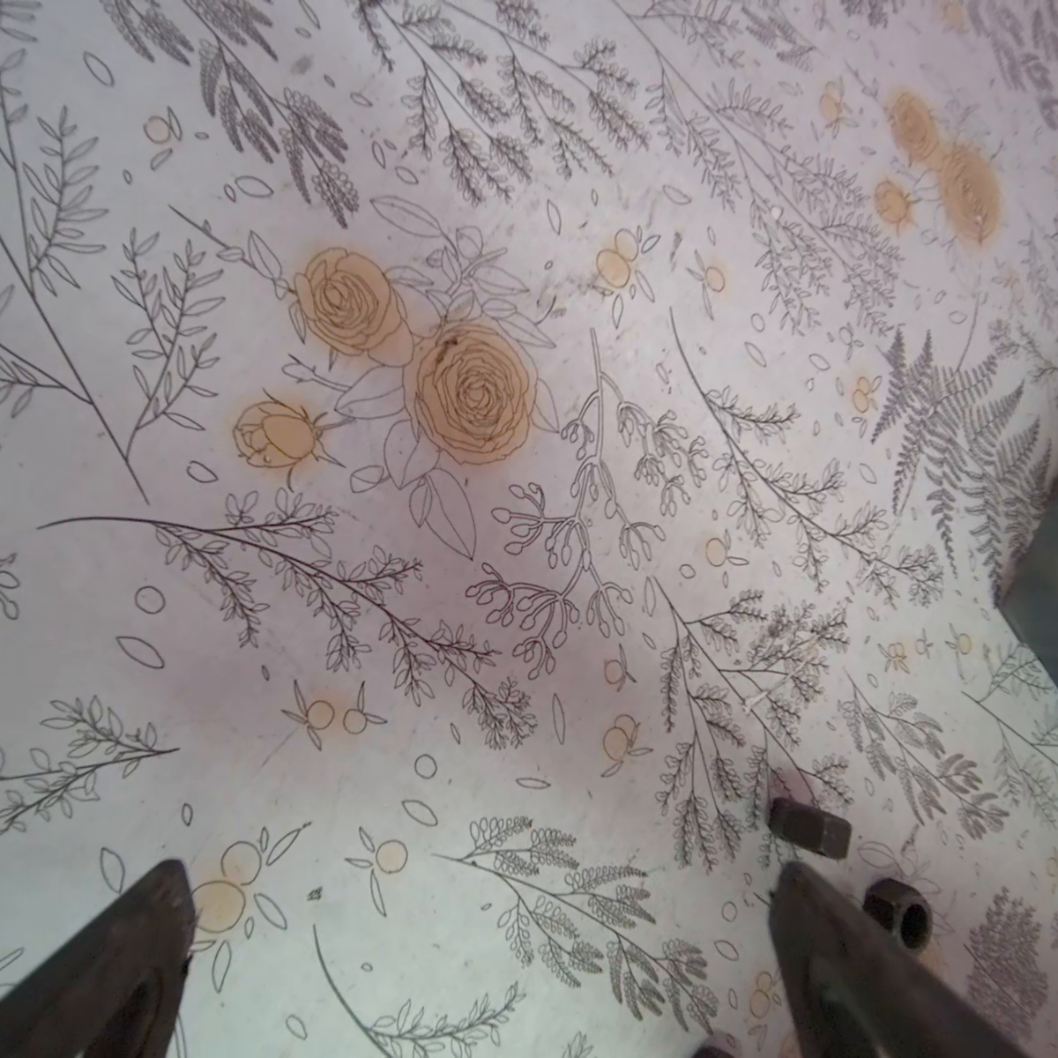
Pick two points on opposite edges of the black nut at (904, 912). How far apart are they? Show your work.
Actual span ≈ 2.6 cm
Edges: (873, 885), (930, 936)
Span in the image = √((930 − 873)² + (936 − 885)²) = 76 px
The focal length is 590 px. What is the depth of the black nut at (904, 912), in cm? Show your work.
Depth = focal length × actual span / span in the image = 590 × 2.6 / 76 = 20.2 cm
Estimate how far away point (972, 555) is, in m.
0.26
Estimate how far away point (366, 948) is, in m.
0.15
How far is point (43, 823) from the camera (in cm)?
13.0
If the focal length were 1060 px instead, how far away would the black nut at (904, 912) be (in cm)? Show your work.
Depth = focal length × actual span / span in the image = 1060 × 2.6 / 76 = 36.3 cm
